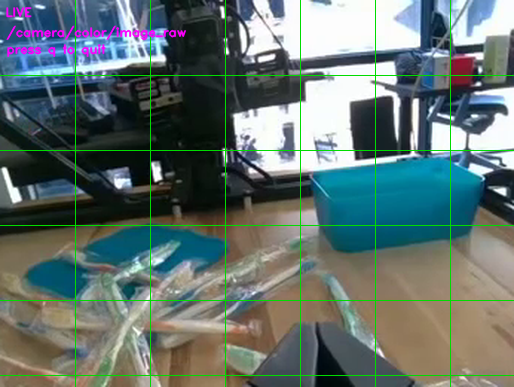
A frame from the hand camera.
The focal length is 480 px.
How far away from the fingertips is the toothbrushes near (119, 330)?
~0.302 m
